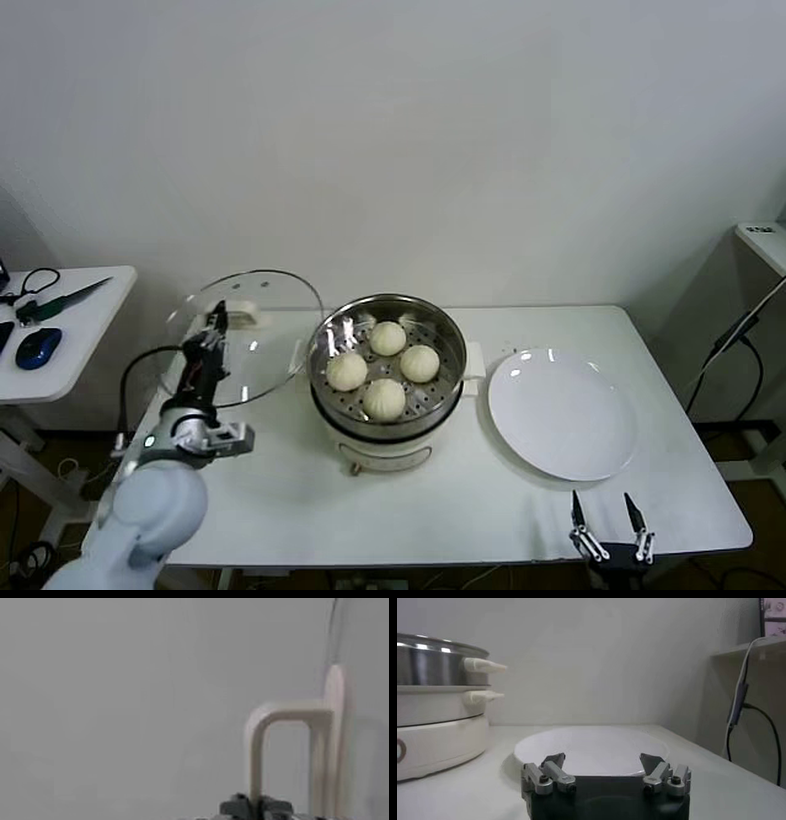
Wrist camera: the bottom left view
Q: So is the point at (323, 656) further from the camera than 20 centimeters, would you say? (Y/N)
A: Y
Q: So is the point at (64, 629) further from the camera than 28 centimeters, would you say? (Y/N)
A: Y
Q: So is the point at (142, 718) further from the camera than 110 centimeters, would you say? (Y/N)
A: N
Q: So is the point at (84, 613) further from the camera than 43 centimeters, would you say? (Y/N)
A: Y
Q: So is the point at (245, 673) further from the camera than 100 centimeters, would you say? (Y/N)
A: N
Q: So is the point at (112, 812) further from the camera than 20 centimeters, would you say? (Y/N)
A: Y
